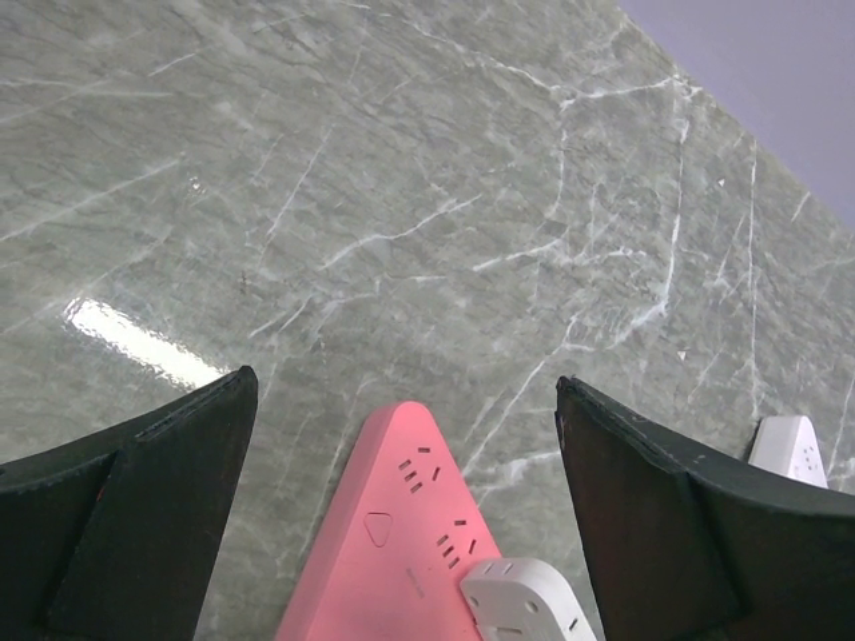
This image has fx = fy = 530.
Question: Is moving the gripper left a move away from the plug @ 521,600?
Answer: Yes

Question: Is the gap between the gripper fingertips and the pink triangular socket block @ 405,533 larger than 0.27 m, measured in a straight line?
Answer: No

